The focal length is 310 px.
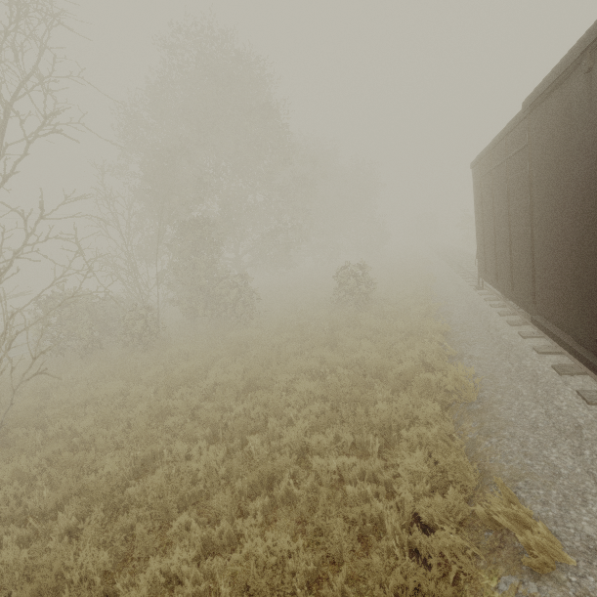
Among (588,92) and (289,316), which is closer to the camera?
(588,92)

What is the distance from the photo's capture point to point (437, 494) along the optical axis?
3.84 meters

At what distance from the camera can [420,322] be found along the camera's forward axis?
429 inches

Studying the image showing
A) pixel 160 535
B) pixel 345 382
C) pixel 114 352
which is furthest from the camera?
pixel 114 352

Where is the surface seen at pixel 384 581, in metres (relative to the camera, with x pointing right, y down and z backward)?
(0.91, 3.01, -3.33)

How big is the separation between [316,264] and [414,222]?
3122 cm

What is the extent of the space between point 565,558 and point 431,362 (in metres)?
5.27

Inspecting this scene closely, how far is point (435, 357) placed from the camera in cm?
810

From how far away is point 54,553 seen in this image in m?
3.91

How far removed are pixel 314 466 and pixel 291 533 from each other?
0.99m

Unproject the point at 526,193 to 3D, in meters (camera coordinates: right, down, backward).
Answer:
(4.10, -1.88, -5.59)

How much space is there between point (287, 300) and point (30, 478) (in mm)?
14548

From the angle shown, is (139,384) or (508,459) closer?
(508,459)

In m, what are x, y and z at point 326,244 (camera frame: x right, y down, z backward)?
(2.88, -5.45, -31.67)

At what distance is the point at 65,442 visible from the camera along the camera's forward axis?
7.41 meters

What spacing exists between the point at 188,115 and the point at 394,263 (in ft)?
73.3

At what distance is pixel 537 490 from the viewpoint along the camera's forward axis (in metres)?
3.70

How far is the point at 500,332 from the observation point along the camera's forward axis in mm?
8430

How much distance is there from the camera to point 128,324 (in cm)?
1401

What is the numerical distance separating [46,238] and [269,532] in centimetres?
852

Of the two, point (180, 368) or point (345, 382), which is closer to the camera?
point (345, 382)

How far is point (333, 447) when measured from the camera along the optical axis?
5492mm

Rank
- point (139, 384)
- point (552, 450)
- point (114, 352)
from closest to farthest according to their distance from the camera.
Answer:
point (552, 450)
point (139, 384)
point (114, 352)
